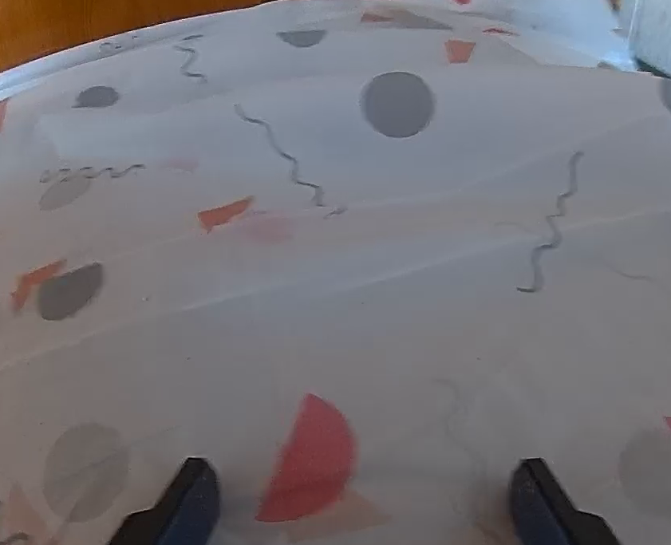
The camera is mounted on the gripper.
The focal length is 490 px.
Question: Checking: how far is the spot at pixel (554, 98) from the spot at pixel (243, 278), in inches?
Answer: About 5.9 in

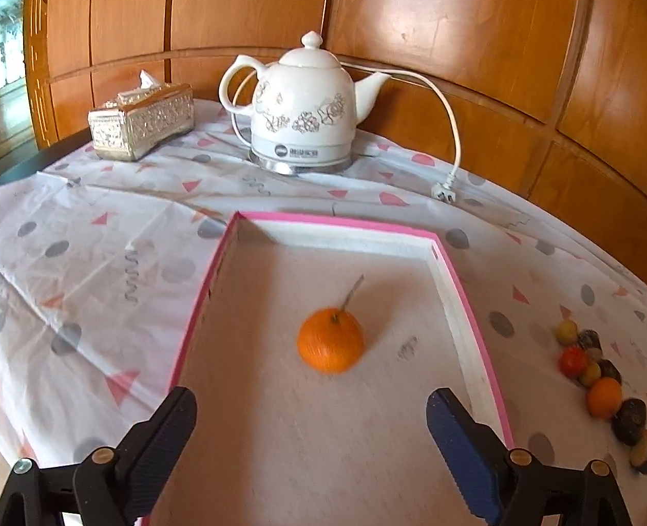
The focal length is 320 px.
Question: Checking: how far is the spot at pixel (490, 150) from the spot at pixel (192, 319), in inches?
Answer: About 18.9 in

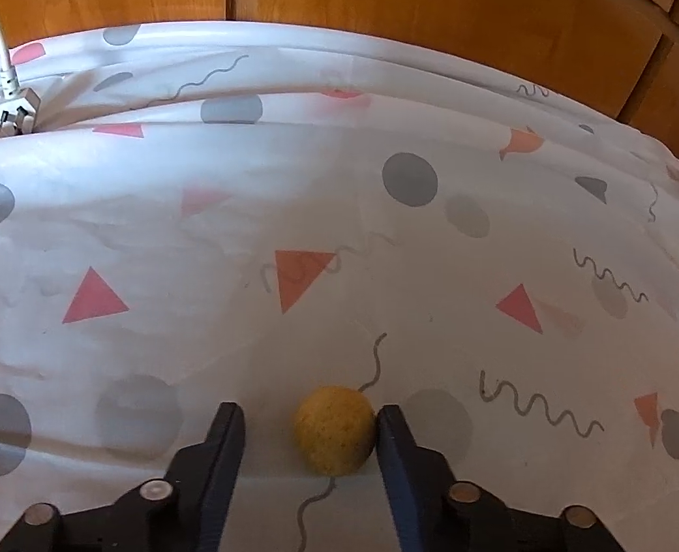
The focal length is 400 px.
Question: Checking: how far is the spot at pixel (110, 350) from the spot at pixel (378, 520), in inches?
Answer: About 4.2 in

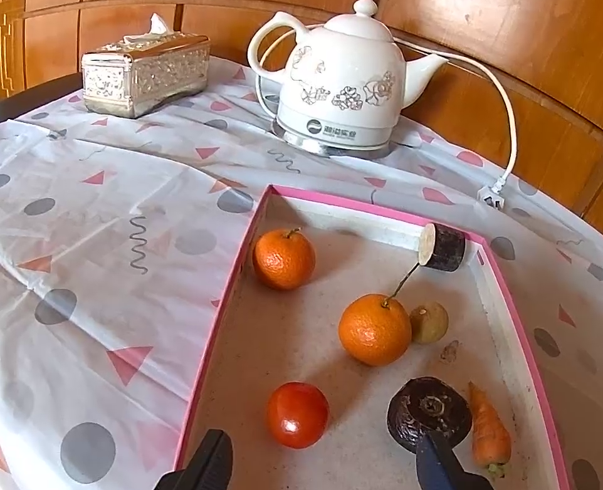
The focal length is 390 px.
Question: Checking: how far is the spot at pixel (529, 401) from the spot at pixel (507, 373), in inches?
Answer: About 1.3 in

